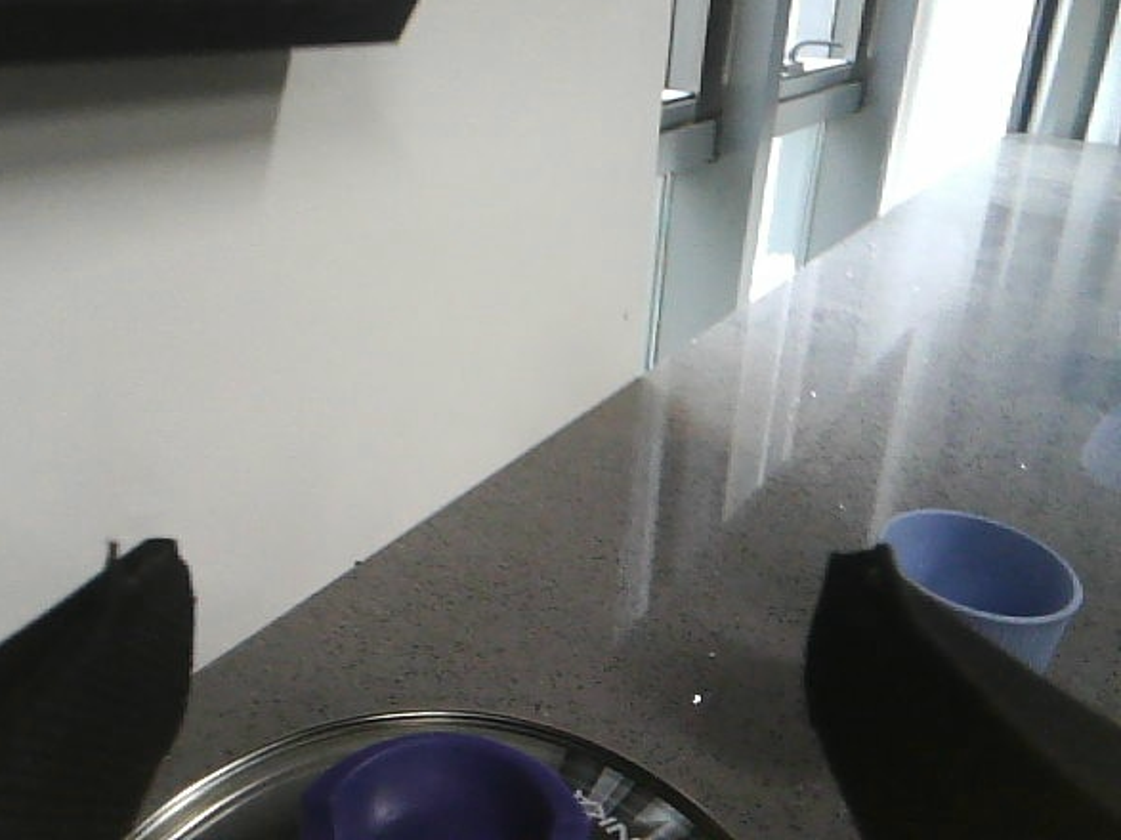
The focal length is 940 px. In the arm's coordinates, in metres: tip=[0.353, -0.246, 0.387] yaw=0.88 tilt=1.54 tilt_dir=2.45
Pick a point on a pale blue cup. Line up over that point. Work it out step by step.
Pale blue cup: pixel (1009, 583)
Spot straight below the gripper: below the picture
Error right in the picture ≈ 0.235 m
Error up in the picture ≈ 0.267 m
Picture right, in the arm's axes = (cos(yaw), sin(yaw)) = (cos(0.88), sin(0.88)) = (0.637, 0.771)
Picture up, in the arm's axes = (-sin(yaw), cos(yaw)) = (-0.771, 0.637)
Move = error right * picture right + error up * picture up = 0.235 * (0.637, 0.771) + 0.267 * (-0.771, 0.637) = (-0.056, 0.351) m
Goal = tip + move = (0.353, -0.246) + (-0.056, 0.351) = (0.297, 0.105) m
Distance to move = sqrt((-0.056)^2 + 0.351^2) = 0.355 m
Lined up before moving (within 0.02 m)? 0.355 >= 0.02, so no
